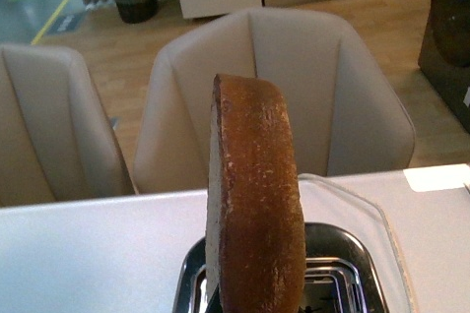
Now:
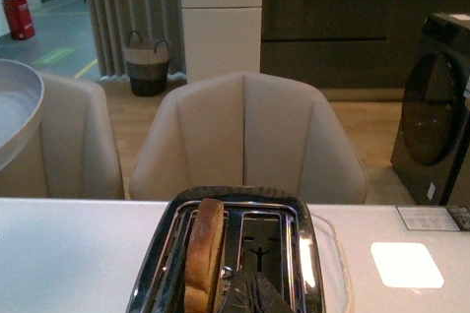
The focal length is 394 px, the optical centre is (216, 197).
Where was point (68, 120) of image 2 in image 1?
[49, 99]
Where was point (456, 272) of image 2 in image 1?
out of view
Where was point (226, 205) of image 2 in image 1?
hidden
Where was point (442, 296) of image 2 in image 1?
out of view
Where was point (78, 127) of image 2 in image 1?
[62, 106]
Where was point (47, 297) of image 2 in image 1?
out of view
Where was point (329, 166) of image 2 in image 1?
[366, 117]
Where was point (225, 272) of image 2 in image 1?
out of view
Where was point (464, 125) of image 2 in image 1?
out of view
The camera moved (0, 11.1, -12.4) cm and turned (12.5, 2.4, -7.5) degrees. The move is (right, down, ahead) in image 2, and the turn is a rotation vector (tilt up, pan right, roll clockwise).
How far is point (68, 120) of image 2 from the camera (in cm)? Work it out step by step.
Match in image 1: (49, 99)
Lens distortion: small
Corrected for the turn = (49, 99) rotated by (-12.5, -2.4, 7.5) degrees = (44, 164)
Parallax in y = 164 − 120 = 44 px
Pixels from centre = 164 − 197 = -33 px
Depth = (focal length × move down − pixels from centre × move ahead) ÷ parallax = (394 × 11.1 − (-33) × (-12.4)) ÷ 44 = (4373.4 − 409.2) ÷ 44 = 3964.2 ÷ 44 = 90.1 cm
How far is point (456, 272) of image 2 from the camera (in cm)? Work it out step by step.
Match in image 1: out of view, so can't triangulate
Estimated depth ≈ 58.4 cm
